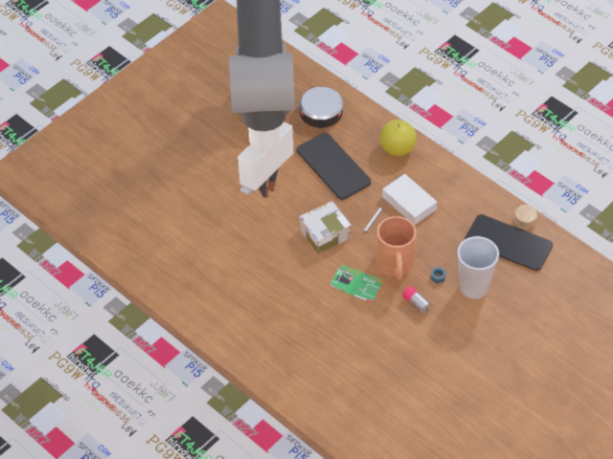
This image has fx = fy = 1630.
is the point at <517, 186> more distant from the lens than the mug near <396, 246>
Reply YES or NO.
YES
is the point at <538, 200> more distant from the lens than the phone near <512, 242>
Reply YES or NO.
YES
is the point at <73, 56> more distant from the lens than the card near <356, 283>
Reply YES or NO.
YES
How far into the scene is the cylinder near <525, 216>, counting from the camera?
3.02 metres
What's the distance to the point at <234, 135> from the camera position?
3.18 metres
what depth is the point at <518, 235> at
3.01 metres
